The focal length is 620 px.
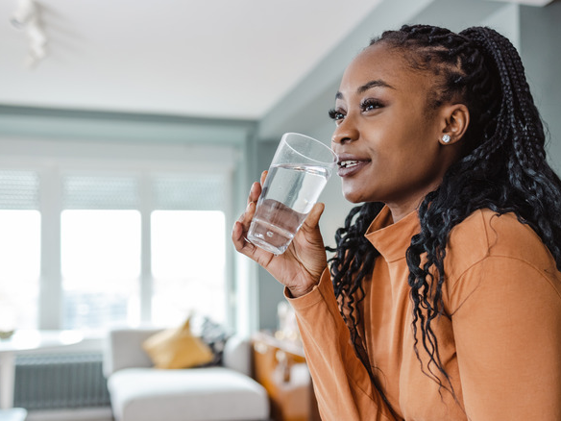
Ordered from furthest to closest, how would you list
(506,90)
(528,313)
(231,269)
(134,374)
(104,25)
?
1. (231,269)
2. (134,374)
3. (104,25)
4. (506,90)
5. (528,313)

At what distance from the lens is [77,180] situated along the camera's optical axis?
570cm

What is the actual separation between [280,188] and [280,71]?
319 cm

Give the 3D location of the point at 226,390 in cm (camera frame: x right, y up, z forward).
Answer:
(-36, -121, 414)

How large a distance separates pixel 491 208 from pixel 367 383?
1.25 feet

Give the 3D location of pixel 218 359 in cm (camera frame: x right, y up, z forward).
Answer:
(-51, -123, 510)

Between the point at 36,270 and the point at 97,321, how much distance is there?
0.70m

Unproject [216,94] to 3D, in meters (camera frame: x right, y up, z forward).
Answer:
(-0.48, 0.86, 4.62)

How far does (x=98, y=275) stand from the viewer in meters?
5.68

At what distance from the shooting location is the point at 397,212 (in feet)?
3.50

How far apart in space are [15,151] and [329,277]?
4.99 metres

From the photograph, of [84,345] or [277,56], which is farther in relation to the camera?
[84,345]

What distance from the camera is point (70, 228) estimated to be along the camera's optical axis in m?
5.62

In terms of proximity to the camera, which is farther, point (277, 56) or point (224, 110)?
point (224, 110)

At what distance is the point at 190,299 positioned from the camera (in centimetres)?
594

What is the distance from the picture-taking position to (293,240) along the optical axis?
44.1 inches

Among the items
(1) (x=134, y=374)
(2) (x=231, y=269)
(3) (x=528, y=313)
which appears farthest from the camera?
(2) (x=231, y=269)

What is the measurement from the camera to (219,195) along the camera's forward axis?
610 centimetres

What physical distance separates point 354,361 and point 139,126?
4.43 metres

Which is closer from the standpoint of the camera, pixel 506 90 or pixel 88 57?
pixel 506 90

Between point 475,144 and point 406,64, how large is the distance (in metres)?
0.18

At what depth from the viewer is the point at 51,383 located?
206 inches

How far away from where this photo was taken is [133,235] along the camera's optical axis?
19.1ft
